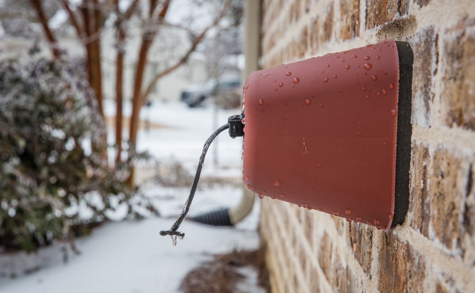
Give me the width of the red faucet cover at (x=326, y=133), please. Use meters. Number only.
0.129
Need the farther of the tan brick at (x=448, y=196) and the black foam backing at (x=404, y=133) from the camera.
black foam backing
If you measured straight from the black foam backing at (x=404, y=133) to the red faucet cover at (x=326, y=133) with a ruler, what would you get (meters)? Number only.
0.058
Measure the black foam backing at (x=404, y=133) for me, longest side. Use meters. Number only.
0.139
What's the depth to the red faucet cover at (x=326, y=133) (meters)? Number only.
0.312
